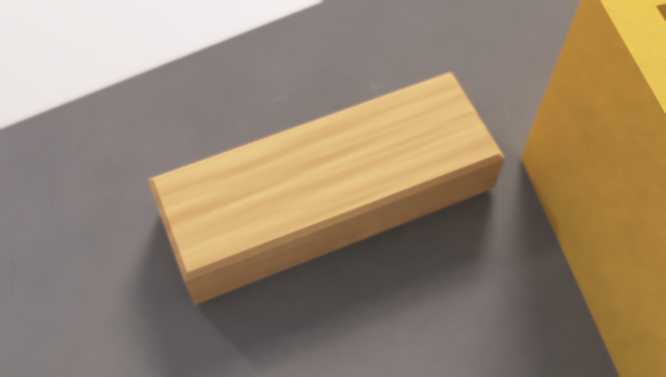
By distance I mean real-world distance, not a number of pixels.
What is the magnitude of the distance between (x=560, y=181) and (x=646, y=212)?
4.3 centimetres

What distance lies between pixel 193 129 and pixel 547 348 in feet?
0.402

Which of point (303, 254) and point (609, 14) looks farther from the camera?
point (303, 254)

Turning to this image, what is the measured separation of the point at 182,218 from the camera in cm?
20.9

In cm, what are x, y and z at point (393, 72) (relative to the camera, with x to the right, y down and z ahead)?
(2.0, -3.8, 25.6)

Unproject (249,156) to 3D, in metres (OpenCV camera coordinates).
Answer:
(-0.023, -0.009, 0.218)

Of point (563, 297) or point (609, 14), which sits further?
point (563, 297)

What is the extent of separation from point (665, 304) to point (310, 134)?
10.1 cm

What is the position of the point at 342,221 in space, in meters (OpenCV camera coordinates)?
(0.003, 0.009, 0.210)

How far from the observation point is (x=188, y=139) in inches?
9.62

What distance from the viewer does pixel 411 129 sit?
22.2cm

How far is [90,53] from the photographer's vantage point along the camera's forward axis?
1051mm

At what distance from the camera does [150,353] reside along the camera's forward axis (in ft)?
0.693

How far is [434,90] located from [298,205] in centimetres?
5.4

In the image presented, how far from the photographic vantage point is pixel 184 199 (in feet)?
0.695

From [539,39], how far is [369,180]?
89mm

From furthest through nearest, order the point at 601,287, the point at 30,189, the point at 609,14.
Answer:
1. the point at 30,189
2. the point at 601,287
3. the point at 609,14

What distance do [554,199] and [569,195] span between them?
1.1 centimetres

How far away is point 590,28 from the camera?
17.9 cm

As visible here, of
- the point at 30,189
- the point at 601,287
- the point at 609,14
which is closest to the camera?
the point at 609,14

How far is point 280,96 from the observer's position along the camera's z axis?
0.252m

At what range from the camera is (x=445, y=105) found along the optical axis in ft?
0.743

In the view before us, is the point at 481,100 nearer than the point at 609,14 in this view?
No
